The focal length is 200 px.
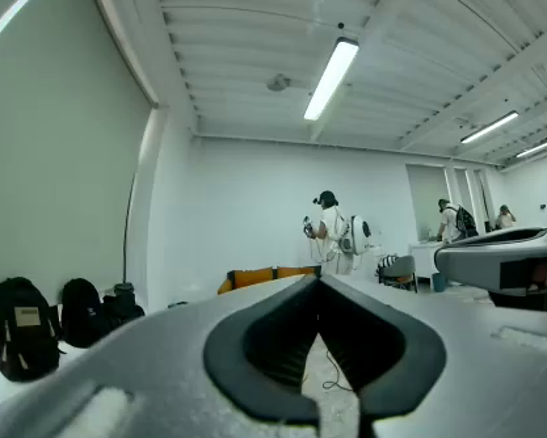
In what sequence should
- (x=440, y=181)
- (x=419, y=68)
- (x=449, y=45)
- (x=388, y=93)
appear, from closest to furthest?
(x=449, y=45), (x=419, y=68), (x=388, y=93), (x=440, y=181)

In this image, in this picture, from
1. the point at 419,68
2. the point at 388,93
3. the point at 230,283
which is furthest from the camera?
the point at 230,283

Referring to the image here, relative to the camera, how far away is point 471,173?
358.6 cm

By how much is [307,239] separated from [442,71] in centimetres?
298.5

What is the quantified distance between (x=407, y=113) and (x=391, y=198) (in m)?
1.622

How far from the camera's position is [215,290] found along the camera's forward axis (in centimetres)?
290.5

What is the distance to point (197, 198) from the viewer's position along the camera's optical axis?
2973 millimetres

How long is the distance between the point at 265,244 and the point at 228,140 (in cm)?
176.5

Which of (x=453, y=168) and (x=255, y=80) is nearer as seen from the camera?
(x=255, y=80)

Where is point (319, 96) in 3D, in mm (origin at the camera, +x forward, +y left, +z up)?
(1700, -434, 1231)

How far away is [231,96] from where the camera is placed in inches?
89.60

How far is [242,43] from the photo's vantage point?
1.450 metres

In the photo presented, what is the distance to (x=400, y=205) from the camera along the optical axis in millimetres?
3317

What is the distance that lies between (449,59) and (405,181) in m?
2.564

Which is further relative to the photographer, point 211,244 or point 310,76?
point 211,244

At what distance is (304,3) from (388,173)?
3.259 m

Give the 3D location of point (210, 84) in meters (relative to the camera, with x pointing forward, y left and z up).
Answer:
(2.054, 0.832, 1.584)

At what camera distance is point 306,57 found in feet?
5.123

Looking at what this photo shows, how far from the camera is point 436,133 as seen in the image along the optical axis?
2.735 meters

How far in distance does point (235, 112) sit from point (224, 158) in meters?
0.752

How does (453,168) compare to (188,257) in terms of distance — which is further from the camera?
(453,168)

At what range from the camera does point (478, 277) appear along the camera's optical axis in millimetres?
94

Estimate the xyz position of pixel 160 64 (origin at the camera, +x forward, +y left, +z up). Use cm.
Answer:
(146.5, 116.5, 139.7)
